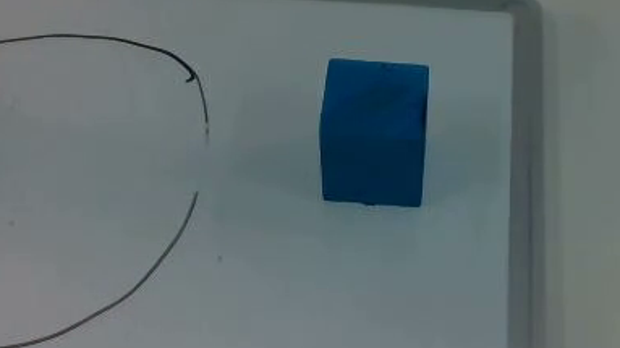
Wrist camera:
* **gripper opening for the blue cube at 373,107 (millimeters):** 47
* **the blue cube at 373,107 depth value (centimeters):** 45
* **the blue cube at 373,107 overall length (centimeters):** 7
